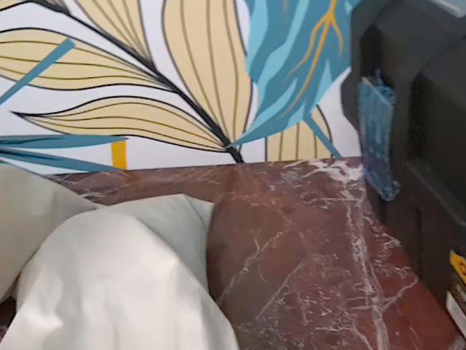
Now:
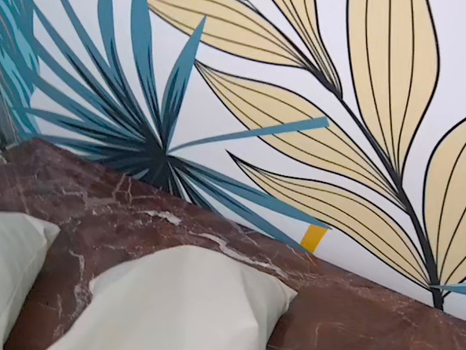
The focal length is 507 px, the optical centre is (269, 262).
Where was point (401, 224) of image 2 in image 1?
[175, 104]
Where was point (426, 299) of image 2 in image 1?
[227, 160]
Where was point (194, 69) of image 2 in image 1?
out of view
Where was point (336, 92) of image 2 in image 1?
[62, 10]
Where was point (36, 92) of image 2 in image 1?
out of view
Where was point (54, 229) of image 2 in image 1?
out of view
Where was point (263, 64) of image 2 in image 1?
out of view
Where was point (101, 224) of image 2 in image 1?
out of view
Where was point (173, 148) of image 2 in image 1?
out of view
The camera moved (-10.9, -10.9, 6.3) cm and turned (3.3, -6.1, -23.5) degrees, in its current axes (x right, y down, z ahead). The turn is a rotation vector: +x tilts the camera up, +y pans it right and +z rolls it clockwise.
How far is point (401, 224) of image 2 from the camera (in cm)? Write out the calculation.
In image 1: (175, 104)
Lens distortion: small, but non-square pixels can throw off triangulation
Depth ~ 49.8 cm
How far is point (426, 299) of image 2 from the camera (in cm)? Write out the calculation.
In image 1: (227, 160)
Lens distortion: small, but non-square pixels can throw off triangulation
Depth ~ 52.3 cm
